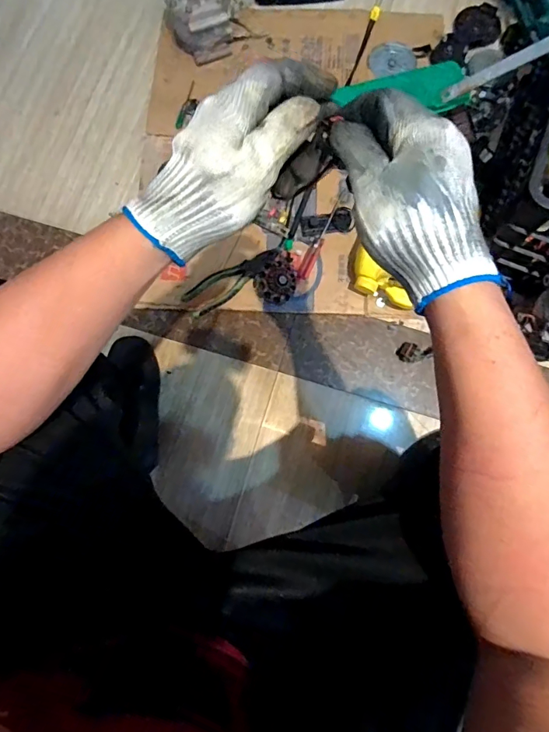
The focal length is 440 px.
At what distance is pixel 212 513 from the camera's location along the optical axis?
793 mm

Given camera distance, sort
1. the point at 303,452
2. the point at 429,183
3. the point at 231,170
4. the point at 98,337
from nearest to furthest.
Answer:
the point at 429,183, the point at 231,170, the point at 98,337, the point at 303,452

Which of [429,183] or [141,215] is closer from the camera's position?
[429,183]

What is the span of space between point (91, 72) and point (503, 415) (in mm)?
1105

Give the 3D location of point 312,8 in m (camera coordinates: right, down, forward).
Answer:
(0.089, -0.819, 0.940)

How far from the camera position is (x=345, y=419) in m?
0.811

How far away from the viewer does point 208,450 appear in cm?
81.1

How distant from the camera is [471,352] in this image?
241 mm

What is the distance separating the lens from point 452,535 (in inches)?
10.89

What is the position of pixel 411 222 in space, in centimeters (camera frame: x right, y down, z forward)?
(7.7, -8.0, 23.6)

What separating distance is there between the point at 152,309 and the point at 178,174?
1.978 feet

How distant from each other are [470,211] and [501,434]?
0.124m

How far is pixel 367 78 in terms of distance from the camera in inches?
35.05

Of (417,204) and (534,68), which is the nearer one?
(417,204)

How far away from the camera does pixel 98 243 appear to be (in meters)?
0.274

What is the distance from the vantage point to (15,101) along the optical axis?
3.109ft

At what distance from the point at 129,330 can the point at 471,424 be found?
0.695 m

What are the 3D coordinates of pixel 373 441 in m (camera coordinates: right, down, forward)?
(0.178, 0.129, 0.792)

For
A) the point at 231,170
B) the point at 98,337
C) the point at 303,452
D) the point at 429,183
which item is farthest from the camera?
the point at 303,452

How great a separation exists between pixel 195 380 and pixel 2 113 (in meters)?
0.735

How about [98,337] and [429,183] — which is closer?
[429,183]

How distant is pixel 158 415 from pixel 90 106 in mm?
685

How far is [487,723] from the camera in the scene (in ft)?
0.785
